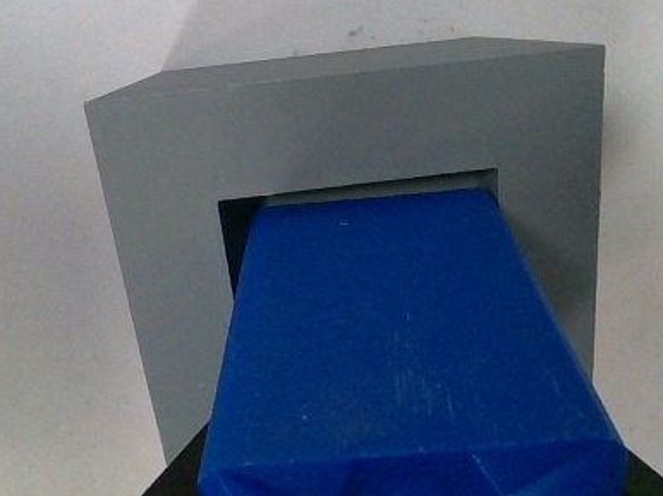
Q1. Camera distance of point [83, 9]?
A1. Point [83, 9] sits about 18.6 cm away.

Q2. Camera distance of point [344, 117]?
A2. Point [344, 117] sits about 11.7 cm away.

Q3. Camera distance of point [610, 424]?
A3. Point [610, 424] sits about 7.1 cm away.

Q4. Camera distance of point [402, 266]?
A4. Point [402, 266] sits about 10.2 cm away.

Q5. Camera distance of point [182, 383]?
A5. Point [182, 383] sits about 13.0 cm away.

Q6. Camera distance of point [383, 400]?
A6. Point [383, 400] sits about 7.4 cm away.

